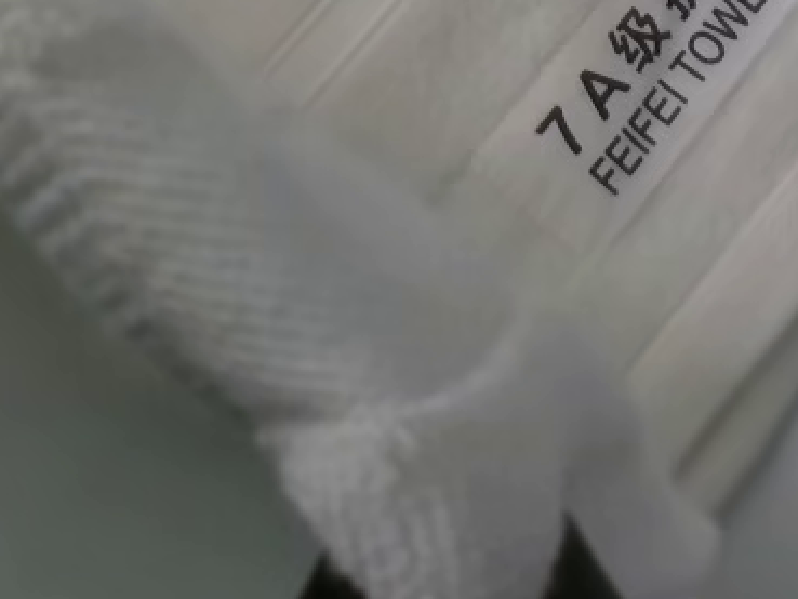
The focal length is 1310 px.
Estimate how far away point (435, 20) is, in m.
0.25
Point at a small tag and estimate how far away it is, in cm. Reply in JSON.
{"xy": [615, 109], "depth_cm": 25.2}
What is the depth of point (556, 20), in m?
0.25
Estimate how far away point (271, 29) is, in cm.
25.1
